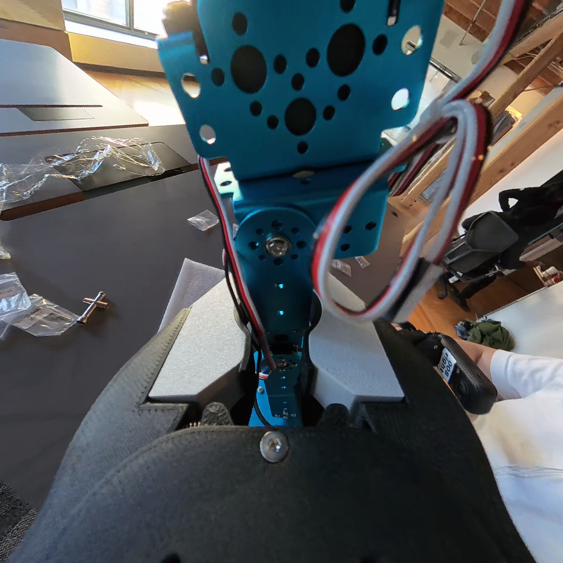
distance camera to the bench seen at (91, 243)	35.3 centimetres
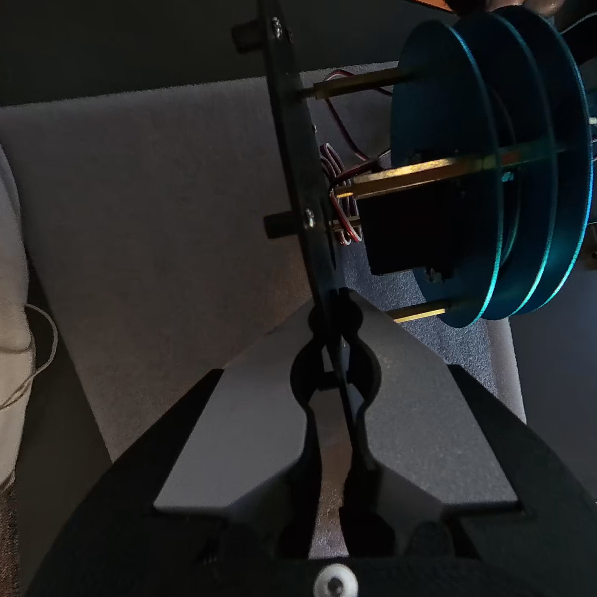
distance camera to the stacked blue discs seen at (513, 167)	11.5 centimetres
